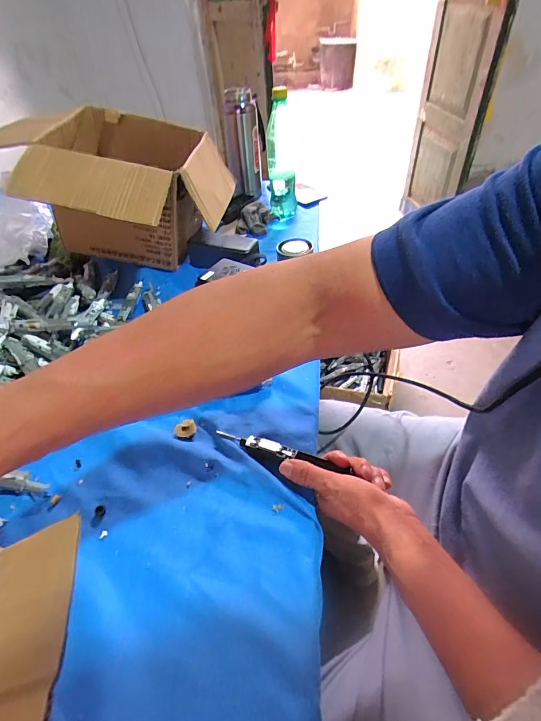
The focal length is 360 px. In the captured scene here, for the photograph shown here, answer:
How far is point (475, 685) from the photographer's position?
0.242 metres

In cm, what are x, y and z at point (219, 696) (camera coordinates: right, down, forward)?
(-3.7, 24.7, 26.8)

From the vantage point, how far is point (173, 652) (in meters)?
0.285

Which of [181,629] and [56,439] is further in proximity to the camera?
[181,629]

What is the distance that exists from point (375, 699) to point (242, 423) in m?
0.293

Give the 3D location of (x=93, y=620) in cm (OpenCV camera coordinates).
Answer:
(-14.5, 21.3, 29.8)

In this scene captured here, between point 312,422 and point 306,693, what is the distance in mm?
241

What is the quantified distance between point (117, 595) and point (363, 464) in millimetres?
251

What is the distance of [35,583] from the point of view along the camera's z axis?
218 mm

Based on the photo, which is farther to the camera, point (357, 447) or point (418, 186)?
point (418, 186)

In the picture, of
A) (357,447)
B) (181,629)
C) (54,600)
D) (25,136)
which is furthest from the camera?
(25,136)

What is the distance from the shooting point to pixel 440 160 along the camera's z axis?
1.679 meters

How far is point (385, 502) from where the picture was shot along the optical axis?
1.080 feet

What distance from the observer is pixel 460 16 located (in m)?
1.404

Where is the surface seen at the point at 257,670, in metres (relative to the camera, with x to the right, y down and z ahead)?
(-0.010, 0.236, 0.278)

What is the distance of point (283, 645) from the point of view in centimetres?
28.8

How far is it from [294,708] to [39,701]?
17.8 centimetres

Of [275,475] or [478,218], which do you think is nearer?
[478,218]

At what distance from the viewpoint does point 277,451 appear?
1.287 feet

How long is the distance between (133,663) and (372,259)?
0.349 metres

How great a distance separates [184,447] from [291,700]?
0.781 feet

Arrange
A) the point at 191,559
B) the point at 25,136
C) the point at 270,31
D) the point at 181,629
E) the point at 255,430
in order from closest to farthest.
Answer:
1. the point at 181,629
2. the point at 191,559
3. the point at 255,430
4. the point at 25,136
5. the point at 270,31

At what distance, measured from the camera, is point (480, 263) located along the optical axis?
218 millimetres
